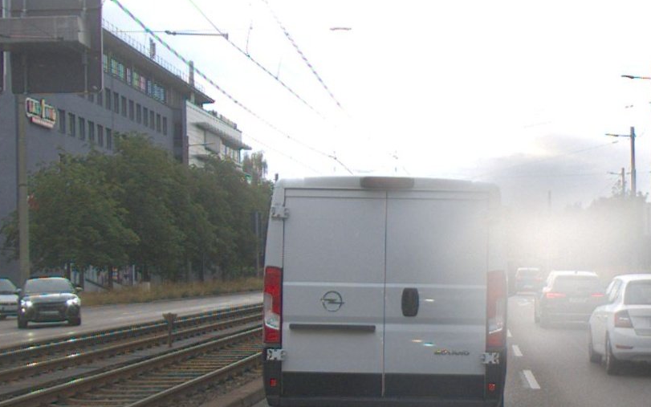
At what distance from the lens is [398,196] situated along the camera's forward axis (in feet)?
32.7

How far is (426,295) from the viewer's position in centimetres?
986

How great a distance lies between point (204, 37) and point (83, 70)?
871cm

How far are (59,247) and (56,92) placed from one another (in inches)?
1622

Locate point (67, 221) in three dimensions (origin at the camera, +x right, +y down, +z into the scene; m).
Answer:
(-14.07, 0.97, 73.59)

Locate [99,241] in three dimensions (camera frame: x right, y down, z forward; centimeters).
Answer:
(-1251, 203, 7417)

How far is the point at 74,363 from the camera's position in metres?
21.5

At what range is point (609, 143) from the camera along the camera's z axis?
65.8 m

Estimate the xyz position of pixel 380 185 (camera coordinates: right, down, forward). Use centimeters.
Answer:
(43, -13, 997)

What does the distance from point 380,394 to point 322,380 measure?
0.45m

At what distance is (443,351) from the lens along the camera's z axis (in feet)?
32.2

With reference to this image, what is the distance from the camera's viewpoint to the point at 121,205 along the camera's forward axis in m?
75.6

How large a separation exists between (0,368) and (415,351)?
1346 centimetres

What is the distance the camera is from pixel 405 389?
9831 mm

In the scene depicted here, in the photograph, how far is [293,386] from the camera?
32.5 feet

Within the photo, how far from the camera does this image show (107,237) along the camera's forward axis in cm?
7569

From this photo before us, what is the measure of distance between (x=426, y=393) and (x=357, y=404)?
0.53 metres
